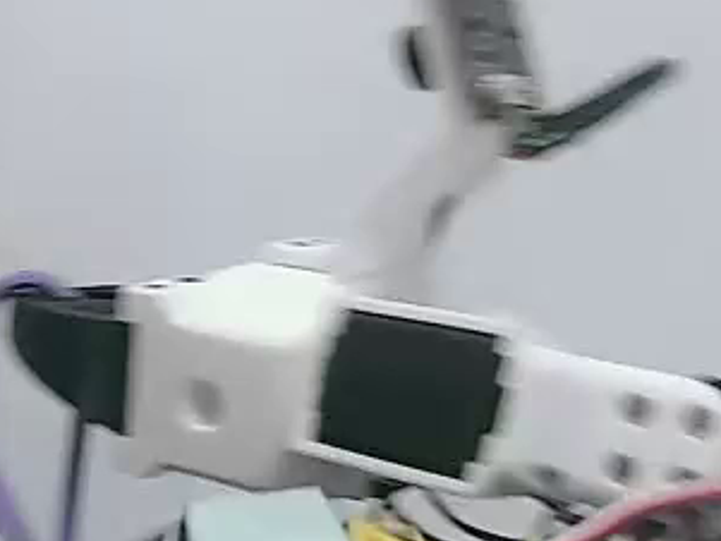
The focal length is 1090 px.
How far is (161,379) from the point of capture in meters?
0.242

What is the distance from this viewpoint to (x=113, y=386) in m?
0.248

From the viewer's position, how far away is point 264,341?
0.738 feet

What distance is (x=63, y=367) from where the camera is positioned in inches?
10.15
